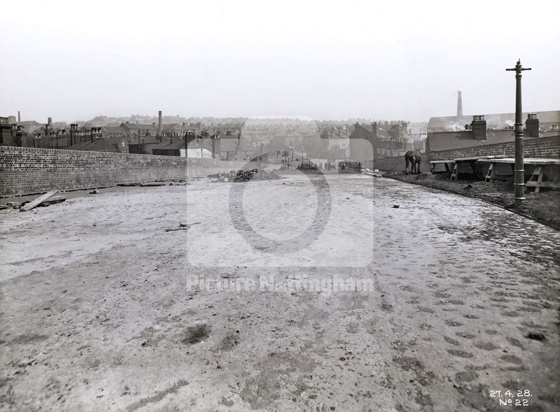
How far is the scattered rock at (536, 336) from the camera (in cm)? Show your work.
Endpoints: (526, 335), (545, 338)
Real span: about 15.7 cm
Span in pixels = sqrt((545 - 526)^2 + (338 - 335)^2) = 19 px
Focal length: about 310 px
Depth = focal length * real span / span in pixels = 310 * 15.7 / 19 = 256.2 cm
